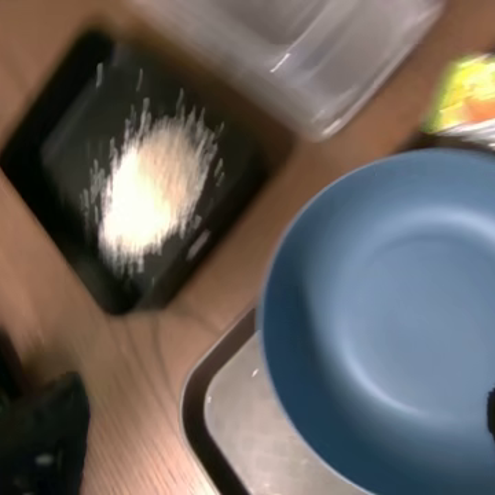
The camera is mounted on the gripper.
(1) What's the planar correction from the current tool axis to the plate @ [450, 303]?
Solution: Right 10.9 cm and down 8.5 cm
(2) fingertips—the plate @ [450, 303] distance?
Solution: Approximately 22.6 cm
